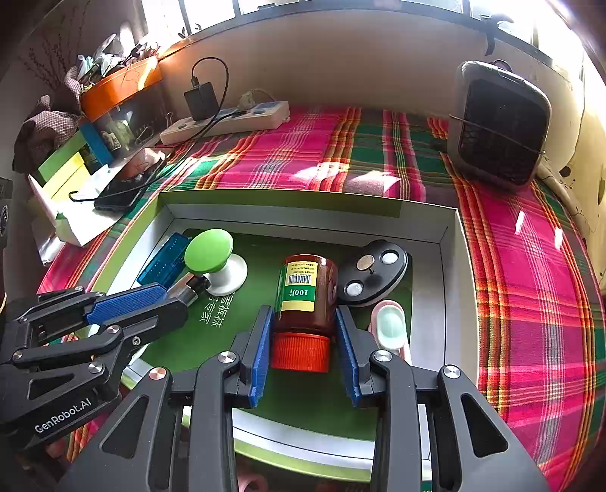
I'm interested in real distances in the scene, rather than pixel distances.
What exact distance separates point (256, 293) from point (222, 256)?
0.112 ft

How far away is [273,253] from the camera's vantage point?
0.164 meters

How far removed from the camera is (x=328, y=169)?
22.5 centimetres

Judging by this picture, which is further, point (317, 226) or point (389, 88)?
point (389, 88)

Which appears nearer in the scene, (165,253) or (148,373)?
(148,373)

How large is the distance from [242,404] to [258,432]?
0.050m

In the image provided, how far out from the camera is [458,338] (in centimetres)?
9.5

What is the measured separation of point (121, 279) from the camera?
0.493 ft

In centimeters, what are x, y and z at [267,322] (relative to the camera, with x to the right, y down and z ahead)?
(-1.6, 3.2, 10.4)

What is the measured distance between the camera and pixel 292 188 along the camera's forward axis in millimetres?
210

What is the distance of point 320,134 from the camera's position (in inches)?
11.09

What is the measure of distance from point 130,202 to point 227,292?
212mm

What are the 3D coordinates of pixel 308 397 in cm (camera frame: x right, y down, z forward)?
(0.3, 7.4, 10.5)

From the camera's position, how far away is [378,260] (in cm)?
12.5

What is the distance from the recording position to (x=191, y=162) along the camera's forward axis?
285 mm

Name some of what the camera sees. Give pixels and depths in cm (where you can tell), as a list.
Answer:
- green-topped knob (209,251): 13.2 cm
- shallow green-rimmed box (451,288): 11.8 cm
- pink holder (390,327): 10.0 cm
- small grey fan heater (500,125)
- brown bottle (307,291): 10.8 cm

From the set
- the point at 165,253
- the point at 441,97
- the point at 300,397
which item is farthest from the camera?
the point at 441,97

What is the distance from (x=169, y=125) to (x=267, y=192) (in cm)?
55.7
